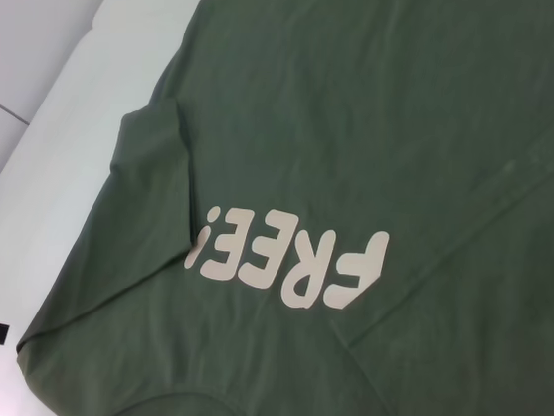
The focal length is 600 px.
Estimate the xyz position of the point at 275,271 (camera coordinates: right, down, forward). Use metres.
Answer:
(-0.001, 0.041, 0.388)

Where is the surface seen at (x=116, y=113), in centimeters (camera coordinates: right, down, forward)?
(-17.7, -10.4, 66.7)

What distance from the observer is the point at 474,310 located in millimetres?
284

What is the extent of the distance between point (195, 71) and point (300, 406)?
369 mm

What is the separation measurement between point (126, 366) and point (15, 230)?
339mm

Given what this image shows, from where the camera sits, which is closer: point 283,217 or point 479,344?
point 479,344

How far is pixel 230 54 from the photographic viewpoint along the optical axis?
1.836 feet

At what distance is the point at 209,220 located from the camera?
459 mm

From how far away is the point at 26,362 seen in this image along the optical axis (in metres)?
0.512

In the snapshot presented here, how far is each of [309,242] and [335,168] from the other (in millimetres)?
53

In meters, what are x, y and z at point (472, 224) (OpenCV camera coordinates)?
(0.099, 0.008, 0.306)

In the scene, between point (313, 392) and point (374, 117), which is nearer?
point (313, 392)

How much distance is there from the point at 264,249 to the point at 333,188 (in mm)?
63

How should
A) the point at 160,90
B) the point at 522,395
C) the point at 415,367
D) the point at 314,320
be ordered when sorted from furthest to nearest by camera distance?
the point at 160,90, the point at 314,320, the point at 415,367, the point at 522,395

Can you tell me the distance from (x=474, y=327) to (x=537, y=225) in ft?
0.184

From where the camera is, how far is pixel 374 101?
39.9cm

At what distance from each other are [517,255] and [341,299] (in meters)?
0.099

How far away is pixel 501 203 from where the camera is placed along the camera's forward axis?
301 millimetres

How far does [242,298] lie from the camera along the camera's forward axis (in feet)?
1.301

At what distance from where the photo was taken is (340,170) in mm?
389

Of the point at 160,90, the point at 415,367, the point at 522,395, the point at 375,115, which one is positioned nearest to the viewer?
the point at 522,395

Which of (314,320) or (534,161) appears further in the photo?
(314,320)

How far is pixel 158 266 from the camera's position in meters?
0.468
